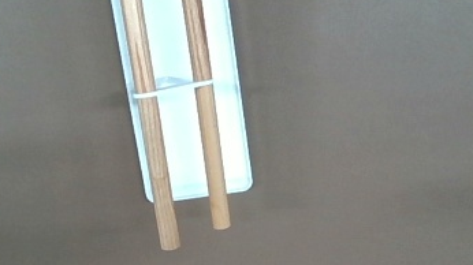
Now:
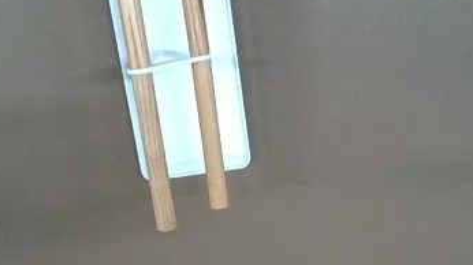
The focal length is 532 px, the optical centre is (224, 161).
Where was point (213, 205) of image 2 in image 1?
[216, 225]
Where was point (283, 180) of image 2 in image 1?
[284, 203]
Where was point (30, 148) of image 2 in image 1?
[39, 171]
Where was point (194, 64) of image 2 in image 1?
[198, 89]
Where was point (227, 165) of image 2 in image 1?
[229, 189]
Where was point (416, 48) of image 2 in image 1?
[411, 74]
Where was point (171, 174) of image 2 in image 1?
[175, 196]
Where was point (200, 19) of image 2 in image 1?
[203, 46]
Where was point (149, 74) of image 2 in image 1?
[154, 98]
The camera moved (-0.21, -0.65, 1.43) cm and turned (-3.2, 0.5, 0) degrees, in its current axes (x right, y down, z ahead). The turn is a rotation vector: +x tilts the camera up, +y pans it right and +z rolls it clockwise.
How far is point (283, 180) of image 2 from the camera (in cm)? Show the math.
Match in image 1: (284, 203)
Lens distortion: small
With the camera's turn undone = (284, 203) rotated by (3.2, -0.5, 0) degrees = (279, 173)
Disparity in y = 173 - 180 = -7 px, too small to triangulate
Estimated depth ≈ 52.3 cm
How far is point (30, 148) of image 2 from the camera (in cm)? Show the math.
Match in image 1: (39, 171)
Lens distortion: small
With the camera's turn undone = (39, 171) rotated by (3.2, -0.5, 0) degrees = (34, 141)
Disparity in y = 141 - 148 = -7 px, too small to triangulate
Estimated depth ≈ 50.5 cm
